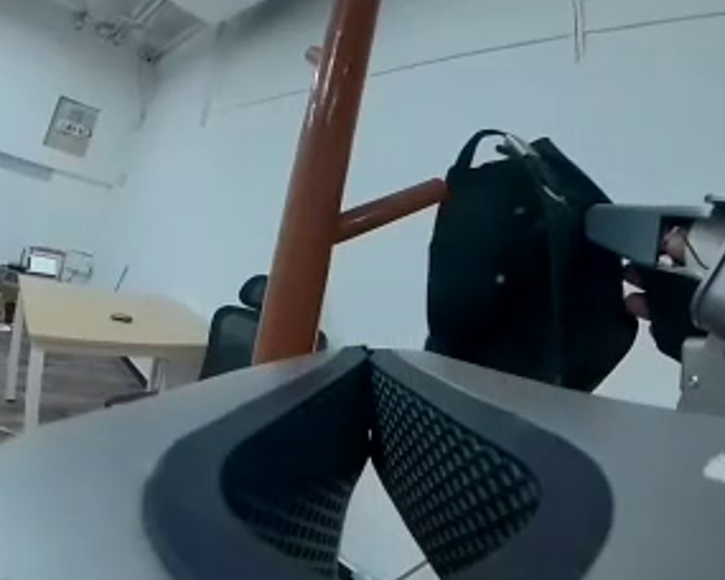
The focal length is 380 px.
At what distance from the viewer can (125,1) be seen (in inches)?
115.19

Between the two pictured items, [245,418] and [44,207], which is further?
[44,207]

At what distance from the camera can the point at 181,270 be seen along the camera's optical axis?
9.139ft

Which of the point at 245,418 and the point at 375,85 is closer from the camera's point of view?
the point at 245,418

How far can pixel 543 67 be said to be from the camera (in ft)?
3.94

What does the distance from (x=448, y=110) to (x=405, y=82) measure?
0.31 meters

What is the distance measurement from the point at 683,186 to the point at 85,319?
2450mm

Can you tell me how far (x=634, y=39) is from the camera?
0.98 meters

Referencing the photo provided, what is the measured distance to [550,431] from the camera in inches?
2.87

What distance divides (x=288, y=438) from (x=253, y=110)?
2.78 m

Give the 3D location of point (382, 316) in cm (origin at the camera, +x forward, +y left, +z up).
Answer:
(163.4, -8.3, -11.2)

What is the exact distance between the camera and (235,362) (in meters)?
1.63

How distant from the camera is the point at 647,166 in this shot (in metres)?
1.00

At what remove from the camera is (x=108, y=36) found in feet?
11.39

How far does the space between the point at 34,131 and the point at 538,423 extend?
205.90 inches

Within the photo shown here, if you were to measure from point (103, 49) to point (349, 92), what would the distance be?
5352 mm

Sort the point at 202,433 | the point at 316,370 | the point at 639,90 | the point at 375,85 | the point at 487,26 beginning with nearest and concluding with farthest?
the point at 202,433 < the point at 316,370 < the point at 639,90 < the point at 487,26 < the point at 375,85

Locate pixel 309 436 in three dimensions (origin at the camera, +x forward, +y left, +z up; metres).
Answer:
(0.094, 0.012, -0.035)

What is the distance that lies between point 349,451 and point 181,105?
4.05 metres

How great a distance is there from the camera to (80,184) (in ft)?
12.81

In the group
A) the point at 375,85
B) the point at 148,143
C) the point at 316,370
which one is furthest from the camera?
the point at 148,143

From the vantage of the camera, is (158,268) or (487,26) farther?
(158,268)

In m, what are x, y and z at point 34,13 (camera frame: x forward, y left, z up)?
(2.795, 3.836, 2.773)
